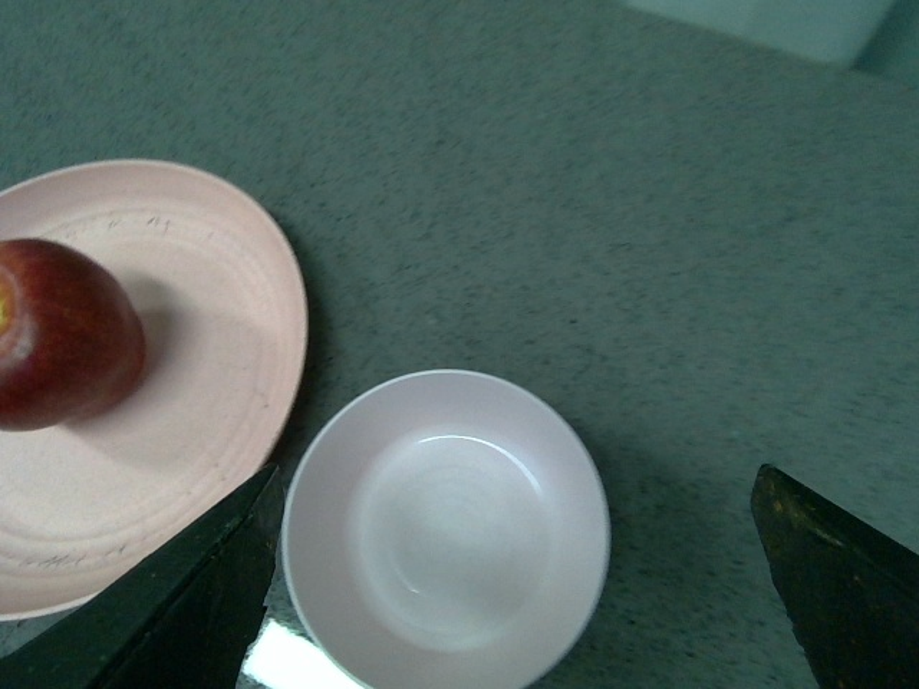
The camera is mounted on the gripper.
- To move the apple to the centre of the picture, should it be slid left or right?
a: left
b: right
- b: right
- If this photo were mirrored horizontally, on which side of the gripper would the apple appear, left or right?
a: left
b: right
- b: right
